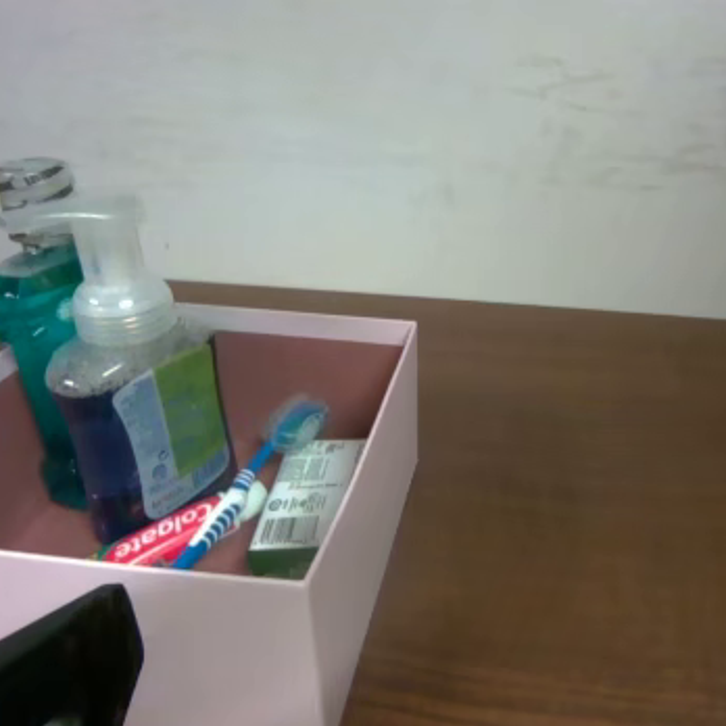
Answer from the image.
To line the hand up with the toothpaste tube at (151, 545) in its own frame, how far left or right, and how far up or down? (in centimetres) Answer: It's 14.9 centimetres to the left and 13.6 centimetres down in the gripper's frame.
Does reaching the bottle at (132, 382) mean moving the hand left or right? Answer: Left, judging by the image.
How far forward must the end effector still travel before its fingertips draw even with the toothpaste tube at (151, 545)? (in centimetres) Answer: It's 18.4 centimetres.
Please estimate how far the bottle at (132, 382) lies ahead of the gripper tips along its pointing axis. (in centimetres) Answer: 19.9 centimetres forward.
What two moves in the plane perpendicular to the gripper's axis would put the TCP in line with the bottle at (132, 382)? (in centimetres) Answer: The sideways and vertical offset from the gripper's axis to the bottle at (132, 382) is 14.9 centimetres to the left and 5.8 centimetres down.
